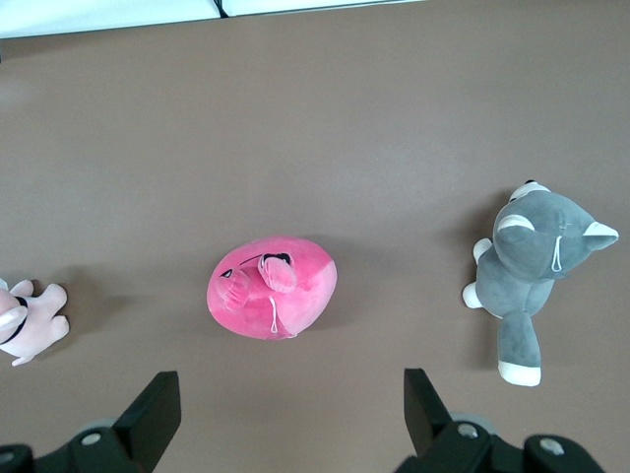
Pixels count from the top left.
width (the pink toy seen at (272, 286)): 6.5 in
